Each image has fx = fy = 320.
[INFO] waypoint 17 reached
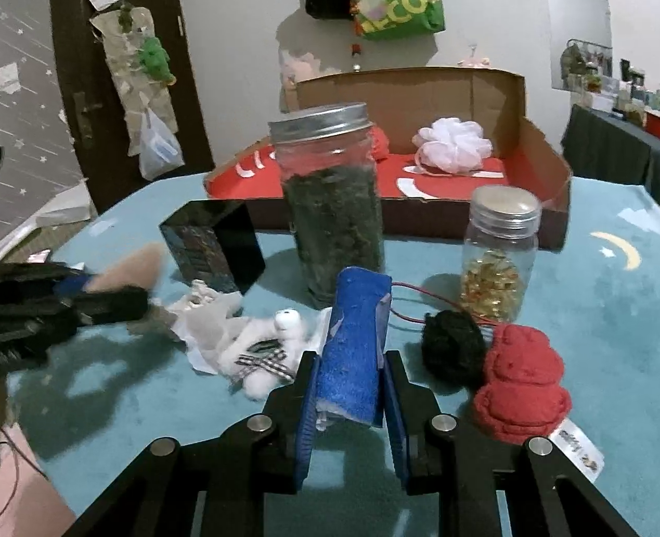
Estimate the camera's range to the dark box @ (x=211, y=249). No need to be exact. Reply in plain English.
I'd estimate 22 centimeters.

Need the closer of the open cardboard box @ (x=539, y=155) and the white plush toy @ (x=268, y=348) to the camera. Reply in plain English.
The white plush toy, I think.

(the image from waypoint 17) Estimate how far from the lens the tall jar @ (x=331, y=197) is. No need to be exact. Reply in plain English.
Around 16 centimeters.

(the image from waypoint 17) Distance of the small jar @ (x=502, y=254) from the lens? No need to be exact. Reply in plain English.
I'd estimate 15 centimeters.

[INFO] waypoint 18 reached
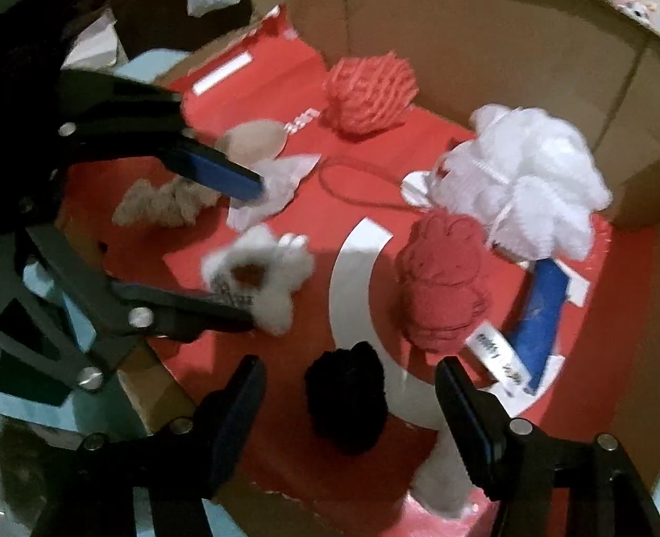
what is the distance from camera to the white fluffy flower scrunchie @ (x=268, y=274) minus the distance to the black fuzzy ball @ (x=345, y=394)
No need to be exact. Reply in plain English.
Roughly 4 centimeters.

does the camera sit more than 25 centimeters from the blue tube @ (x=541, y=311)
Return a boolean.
False

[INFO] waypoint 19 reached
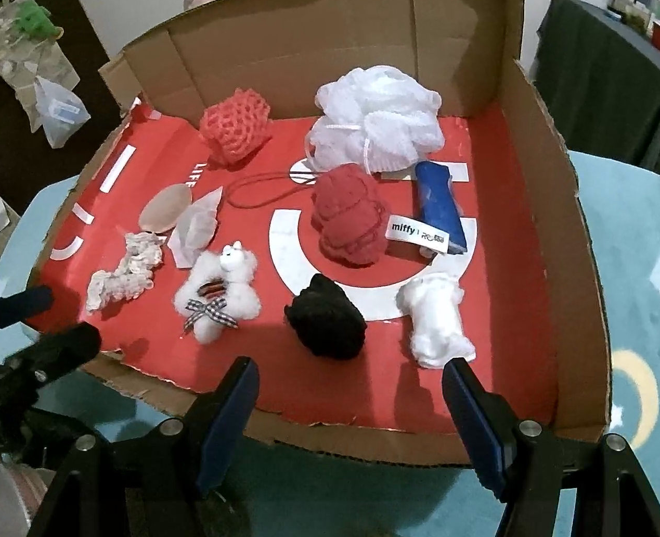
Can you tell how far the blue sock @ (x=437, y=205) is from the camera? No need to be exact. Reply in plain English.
Its depth is about 18 centimeters.

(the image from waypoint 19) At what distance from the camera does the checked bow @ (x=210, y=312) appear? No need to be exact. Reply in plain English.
I'd estimate 17 centimeters.

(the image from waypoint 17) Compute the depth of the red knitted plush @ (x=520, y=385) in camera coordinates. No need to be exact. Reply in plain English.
Roughly 11 centimeters.

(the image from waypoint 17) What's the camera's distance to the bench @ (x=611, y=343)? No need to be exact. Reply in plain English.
Its depth is about 14 centimeters.

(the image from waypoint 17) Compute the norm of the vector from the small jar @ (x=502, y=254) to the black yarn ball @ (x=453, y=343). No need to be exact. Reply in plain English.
About 5 centimeters, straight-line.

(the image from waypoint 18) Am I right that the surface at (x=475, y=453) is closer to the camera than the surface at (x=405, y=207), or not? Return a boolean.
True

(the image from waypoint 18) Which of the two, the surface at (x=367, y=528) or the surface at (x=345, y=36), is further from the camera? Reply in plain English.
The farther one is the surface at (x=345, y=36).

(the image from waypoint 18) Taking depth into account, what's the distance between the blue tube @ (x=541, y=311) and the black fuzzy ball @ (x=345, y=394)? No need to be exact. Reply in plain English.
~10 centimeters

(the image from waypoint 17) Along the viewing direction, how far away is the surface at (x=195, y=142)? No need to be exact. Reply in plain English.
The camera is 155 centimeters from the surface at (x=195, y=142).

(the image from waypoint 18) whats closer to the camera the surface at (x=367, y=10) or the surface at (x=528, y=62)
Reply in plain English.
The surface at (x=528, y=62), it seems.

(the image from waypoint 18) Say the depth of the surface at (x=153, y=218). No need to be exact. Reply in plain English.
Depth: 17 centimeters.

